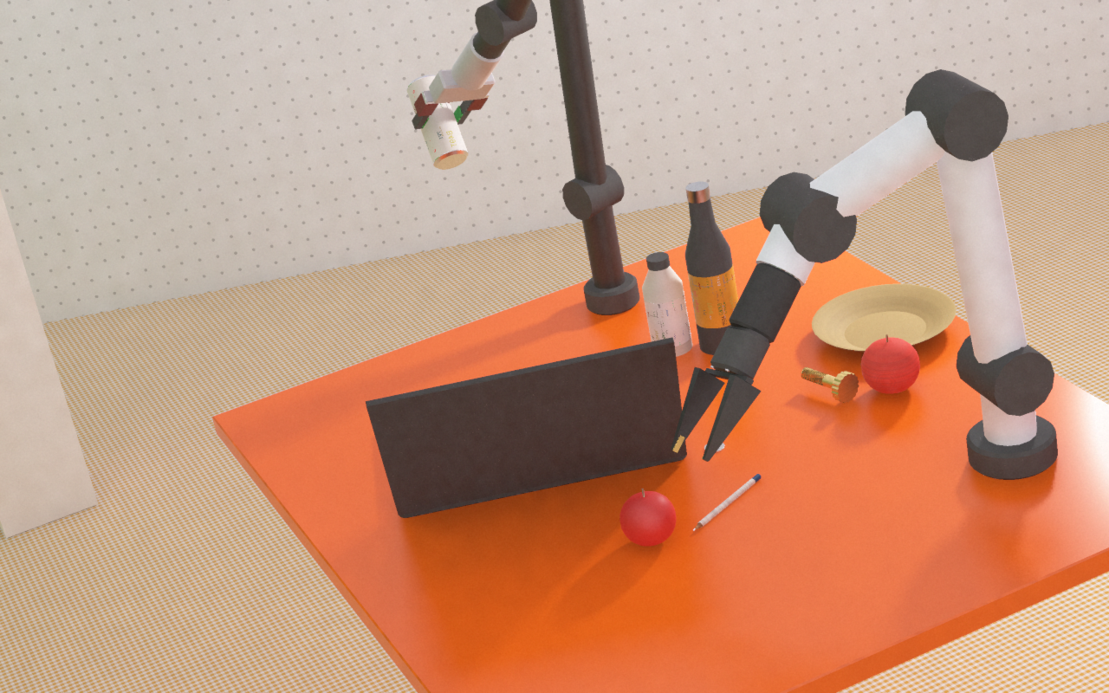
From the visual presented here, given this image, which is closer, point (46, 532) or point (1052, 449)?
point (1052, 449)

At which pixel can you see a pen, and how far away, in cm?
(728, 501), 261.7 cm

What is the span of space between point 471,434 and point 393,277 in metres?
2.792

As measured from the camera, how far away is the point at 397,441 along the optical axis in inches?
102.63

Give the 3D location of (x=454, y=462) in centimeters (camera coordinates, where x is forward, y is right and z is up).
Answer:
(265.6, -11.9, -13.7)

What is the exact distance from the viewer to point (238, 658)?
13.212ft

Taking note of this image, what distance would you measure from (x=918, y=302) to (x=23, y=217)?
9.837ft

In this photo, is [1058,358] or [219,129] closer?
[1058,358]

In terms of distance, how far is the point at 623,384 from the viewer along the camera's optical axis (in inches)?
102.30

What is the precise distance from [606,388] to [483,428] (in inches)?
5.97

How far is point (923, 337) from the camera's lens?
288.8 cm

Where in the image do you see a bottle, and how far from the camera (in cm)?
(709, 270), 290.2 cm

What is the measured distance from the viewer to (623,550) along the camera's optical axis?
2.574 metres

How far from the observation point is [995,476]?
100.96 inches

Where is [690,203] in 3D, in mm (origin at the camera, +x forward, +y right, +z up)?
(2882, 175, 184)

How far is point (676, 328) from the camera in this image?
116.50 inches

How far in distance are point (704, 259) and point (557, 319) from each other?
12.47 inches

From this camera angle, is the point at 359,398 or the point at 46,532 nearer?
the point at 359,398

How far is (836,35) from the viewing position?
5.318m
